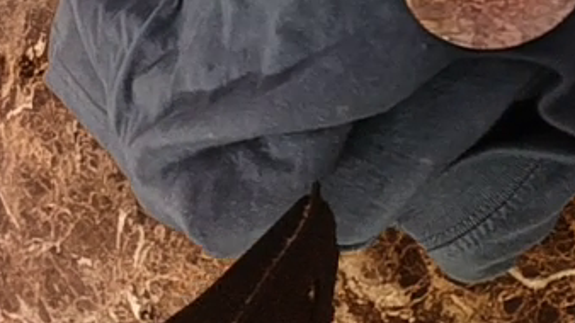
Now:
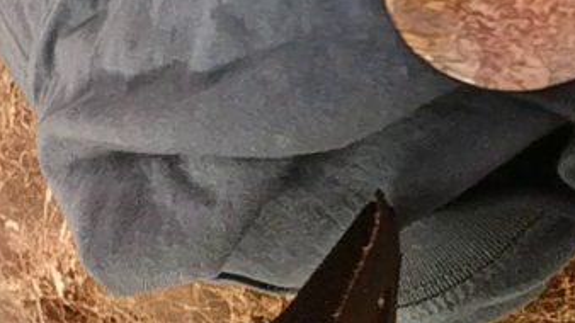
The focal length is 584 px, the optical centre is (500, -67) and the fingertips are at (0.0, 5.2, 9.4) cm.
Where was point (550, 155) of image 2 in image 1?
[533, 100]
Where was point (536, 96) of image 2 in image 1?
[516, 52]
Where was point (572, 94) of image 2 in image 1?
[541, 48]
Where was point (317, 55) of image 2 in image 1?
[361, 46]
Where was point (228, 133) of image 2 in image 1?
[302, 110]
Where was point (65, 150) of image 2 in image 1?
[158, 158]
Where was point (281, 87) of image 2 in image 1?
[338, 71]
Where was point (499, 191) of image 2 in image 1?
[503, 140]
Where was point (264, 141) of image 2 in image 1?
[329, 112]
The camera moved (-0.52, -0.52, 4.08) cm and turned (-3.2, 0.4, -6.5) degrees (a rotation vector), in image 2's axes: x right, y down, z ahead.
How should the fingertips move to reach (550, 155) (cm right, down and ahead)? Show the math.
Same point in image 1: (533, 100)
Lens distortion: noticeable, but triangulation still works here
Corrected for the turn = (533, 100) rotated by (3.2, -0.4, 6.5) degrees = (511, 68)
Parallax in y = 68 − 155 = -87 px
Pixels from centre = 68 − (-67) = 135 px
Depth = (focal length × move down − pixels from centre × move ahead) / parallax = (584 × (-0.52) − 135 × 4.08) / (-87) = (-303.68 − 550.8) / (-87) = -854.48 / (-87) = 9.8 cm
Right of the camera ≈ 0.9 cm
Down from the camera ≈ 3.9 cm
Offset = (right, down, depth) − fingertips = (0.9, 3.9, 9.8) − (0.0, 5.2, 9.4) = (0.9, -1.3, 0.4) cm
Would the fingertips close on that exact spot? maybe
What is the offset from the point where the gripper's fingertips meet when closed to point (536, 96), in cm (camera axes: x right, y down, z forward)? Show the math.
Same point in image 1: (516, 52)
Lens distortion: small
Corrected for the turn = (516, 52) rotated by (3.2, -0.4, 6.5) degrees = (500, 19)
Parallax in y = 19 − 96 = -77 px
Pixels from centre = 19 − (-67) = 86 px
Depth = (focal length × move down − pixels from centre × move ahead) / parallax = (584 × (-0.52) − 86 × 4.08) / (-77) = (-303.68 − 350.88) / (-77) = -654.56 / (-77) = 8.5 cm
Right of the camera = (x − centre x) × depth / focal length = (536 − 500) × 8.5 / 584 = 0.5 cm
Down from the camera = (y − centre y) × depth / focal length = (96 − (-67)) × 8.5 / 584 = 2.4 cm
Offset = (right, down, depth) − fingertips = (0.5, 2.4, 8.5) − (0.0, 5.2, 9.4) = (0.5, -2.8, -0.9) cm
Would the fingertips close on that exact spot? no
